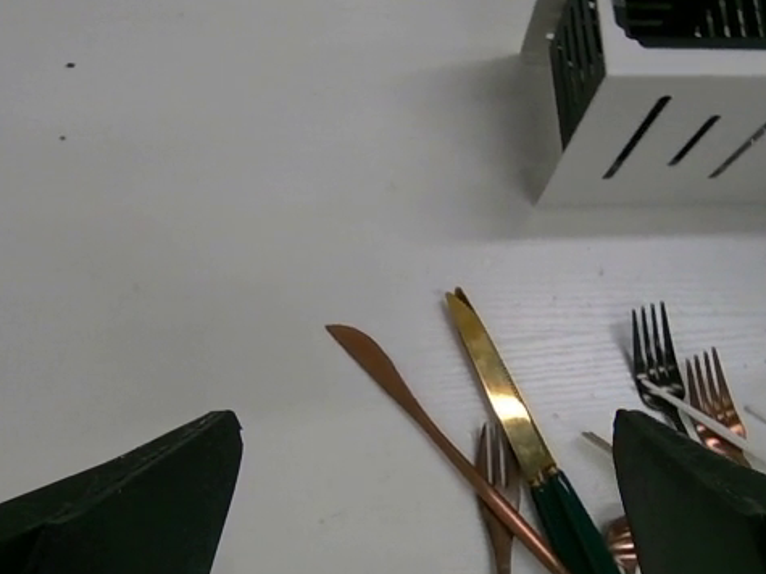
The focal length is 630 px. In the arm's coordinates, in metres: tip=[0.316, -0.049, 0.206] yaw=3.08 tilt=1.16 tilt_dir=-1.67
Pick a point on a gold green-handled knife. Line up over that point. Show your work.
Gold green-handled knife: at (576, 539)
Going straight down, the gripper lands at: (403, 481)
Offset right in the image ≈ 0.091 m
Offset up in the image ≈ -0.030 m
Image right, in the arm's axes = (cos(yaw), sin(yaw)) = (cos(3.08), sin(3.08)) = (-0.998, 0.062)
Image up, in the arm's axes = (-sin(yaw), cos(yaw)) = (-0.062, -0.998)
Move = offset right × image right + offset up × image up = 0.091 × (-0.998, 0.062) + (-0.030) × (-0.062, -0.998) = (-0.089, 0.036) m
Target = tip + move = (0.316, -0.049) + (-0.089, 0.036) = (0.227, -0.013) m
Length of the move = √((-0.089)² + 0.036²) = 0.096 m
Lined up before the move (within 0.02 m)? 0.096 ≥ 0.02, so no
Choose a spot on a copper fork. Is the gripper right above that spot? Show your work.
Copper fork: at (497, 460)
Going straight down, the gripper lands at: (403, 481)
Offset right in the image ≈ 0.050 m
Offset up in the image ≈ 0.011 m
Image right, in the arm's axes = (cos(yaw), sin(yaw)) = (cos(3.08), sin(3.08)) = (-0.998, 0.062)
Image up, in the arm's axes = (-sin(yaw), cos(yaw)) = (-0.062, -0.998)
Move = offset right × image right + offset up × image up = 0.050 × (-0.998, 0.062) + 0.011 × (-0.062, -0.998) = (-0.051, -0.008) m
Target = tip + move = (0.316, -0.049) + (-0.051, -0.008) = (0.265, -0.057) m
Length of the move = √((-0.051)² + (-0.008)²) = 0.052 m
Lined up (within 0.02 m)? 0.052 ≥ 0.02, so no
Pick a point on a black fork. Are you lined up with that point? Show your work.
Black fork: at (655, 361)
Going straight down, the gripper lands at: (403, 481)
Offset right in the image ≈ 0.143 m
Offset up in the image ≈ 0.067 m
Image right, in the arm's axes = (cos(yaw), sin(yaw)) = (cos(3.08), sin(3.08)) = (-0.998, 0.062)
Image up, in the arm's axes = (-sin(yaw), cos(yaw)) = (-0.062, -0.998)
Move = offset right × image right + offset up × image up = 0.143 × (-0.998, 0.062) + 0.067 × (-0.062, -0.998) = (-0.147, -0.058) m
Target = tip + move = (0.316, -0.049) + (-0.147, -0.058) = (0.169, -0.107) m
Length of the move = √((-0.147)² + (-0.058)²) = 0.158 m
Lined up (within 0.02 m)? 0.158 ≥ 0.02, so no
